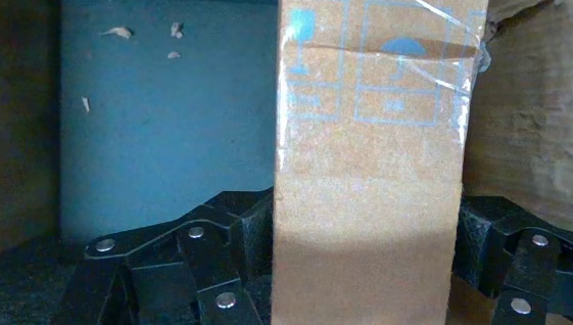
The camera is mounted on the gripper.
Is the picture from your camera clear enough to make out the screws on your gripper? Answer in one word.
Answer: Yes
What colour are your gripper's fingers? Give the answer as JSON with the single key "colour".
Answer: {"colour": "black"}
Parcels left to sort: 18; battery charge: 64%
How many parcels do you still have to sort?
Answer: I have 18 parcels left to sort.
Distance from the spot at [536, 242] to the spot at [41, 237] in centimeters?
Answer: About 31.7 centimetres, straight-line.
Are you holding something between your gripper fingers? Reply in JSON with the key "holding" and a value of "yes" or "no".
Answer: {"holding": "yes"}
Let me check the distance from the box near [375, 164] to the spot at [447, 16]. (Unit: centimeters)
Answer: About 4.3 centimetres.
